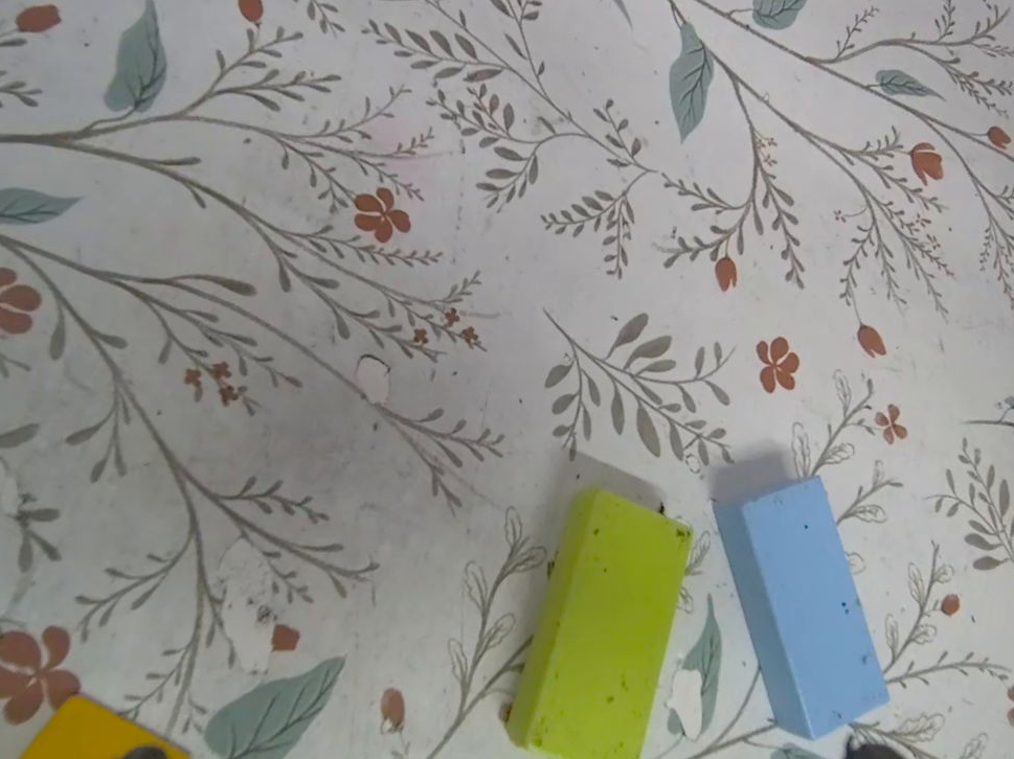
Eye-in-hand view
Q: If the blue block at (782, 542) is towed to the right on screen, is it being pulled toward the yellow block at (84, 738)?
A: No.
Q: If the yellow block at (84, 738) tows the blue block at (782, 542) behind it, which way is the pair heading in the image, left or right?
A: Left.
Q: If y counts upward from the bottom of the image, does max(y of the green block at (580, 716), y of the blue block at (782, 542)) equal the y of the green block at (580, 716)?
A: No.
